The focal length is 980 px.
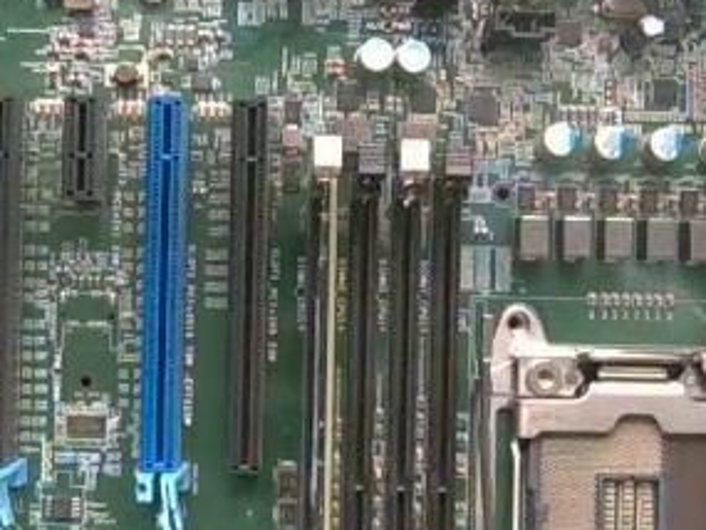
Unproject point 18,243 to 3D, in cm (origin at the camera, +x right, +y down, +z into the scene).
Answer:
(-8.3, -0.5, 23.6)

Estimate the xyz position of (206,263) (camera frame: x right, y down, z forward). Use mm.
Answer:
(-37, 0, 242)

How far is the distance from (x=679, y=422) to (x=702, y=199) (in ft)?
0.184

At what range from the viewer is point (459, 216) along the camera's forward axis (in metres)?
0.242

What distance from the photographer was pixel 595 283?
250mm

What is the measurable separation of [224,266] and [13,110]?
0.209ft

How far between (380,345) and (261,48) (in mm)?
80

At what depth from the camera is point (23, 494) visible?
238 millimetres

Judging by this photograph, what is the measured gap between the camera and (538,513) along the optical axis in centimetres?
24.5

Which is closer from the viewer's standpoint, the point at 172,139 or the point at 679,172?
the point at 172,139

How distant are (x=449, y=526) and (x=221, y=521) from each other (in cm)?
5.6

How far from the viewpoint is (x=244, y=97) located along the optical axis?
9.56 inches

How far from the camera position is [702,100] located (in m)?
0.253

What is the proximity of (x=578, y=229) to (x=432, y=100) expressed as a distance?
4.8 centimetres

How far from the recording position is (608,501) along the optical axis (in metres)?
0.247

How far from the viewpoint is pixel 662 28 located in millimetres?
240

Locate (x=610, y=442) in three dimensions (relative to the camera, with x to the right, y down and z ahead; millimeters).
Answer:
(63, 44, 247)

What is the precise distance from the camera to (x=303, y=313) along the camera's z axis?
0.243 m

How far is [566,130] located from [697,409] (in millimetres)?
76
